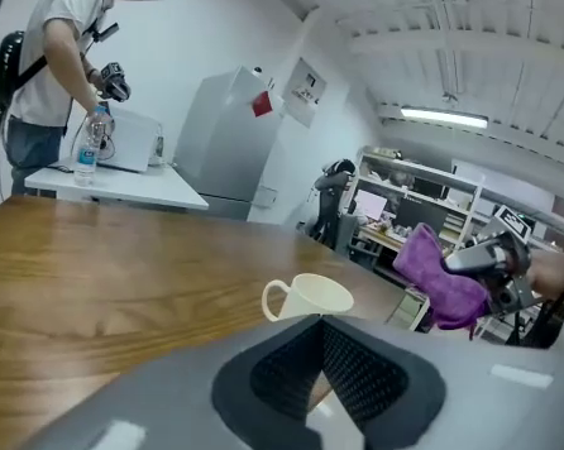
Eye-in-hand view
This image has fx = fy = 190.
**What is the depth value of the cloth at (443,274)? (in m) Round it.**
0.17 meters

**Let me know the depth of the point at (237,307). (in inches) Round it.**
12 inches

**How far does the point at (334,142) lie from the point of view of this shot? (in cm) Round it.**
250 centimeters

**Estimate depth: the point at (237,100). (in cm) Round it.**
113 centimeters

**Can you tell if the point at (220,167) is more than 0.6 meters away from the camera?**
yep

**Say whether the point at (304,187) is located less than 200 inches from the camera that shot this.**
yep

